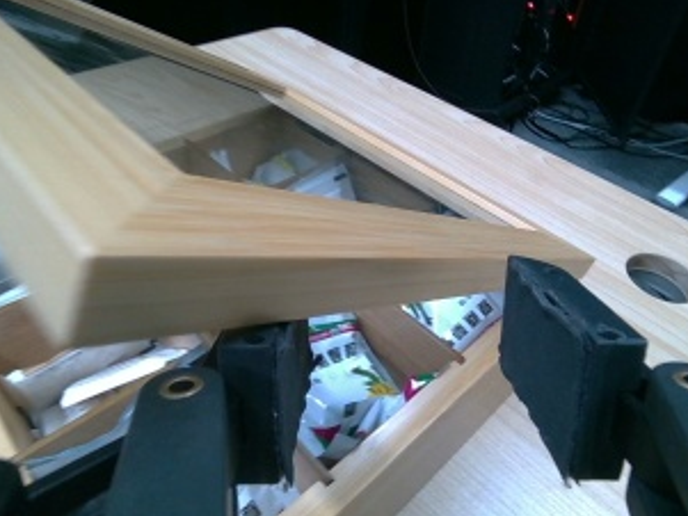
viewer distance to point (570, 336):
7.3 centimetres.
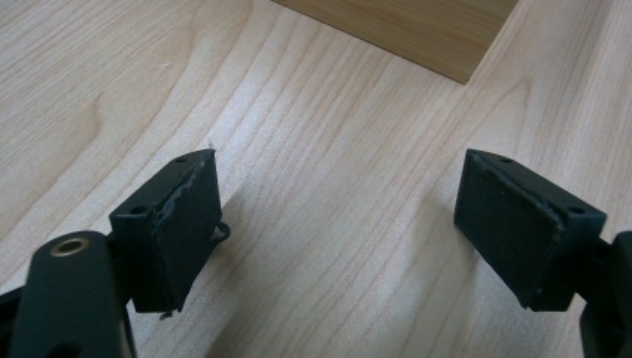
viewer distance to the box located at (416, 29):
11.7 centimetres.
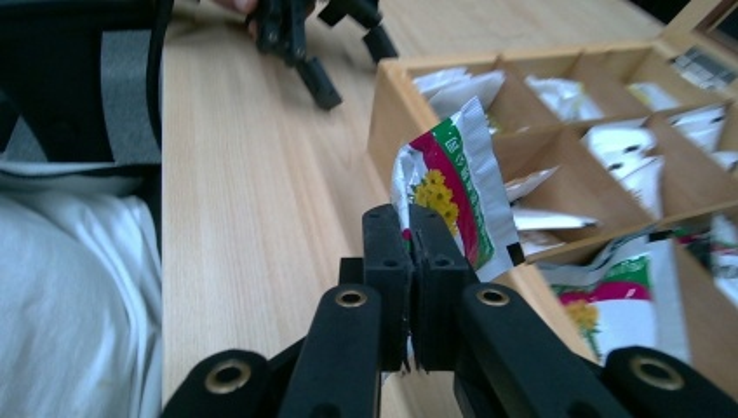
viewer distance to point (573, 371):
5.2 centimetres.
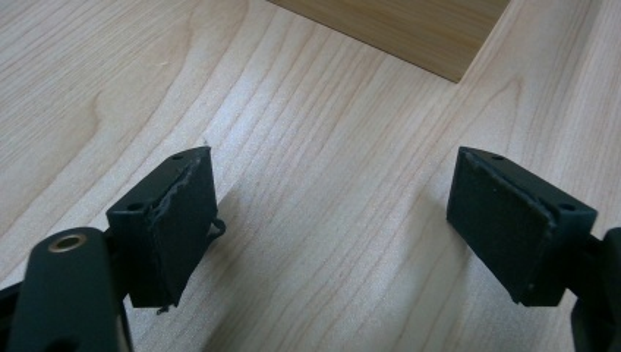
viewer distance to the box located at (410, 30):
11.7 centimetres.
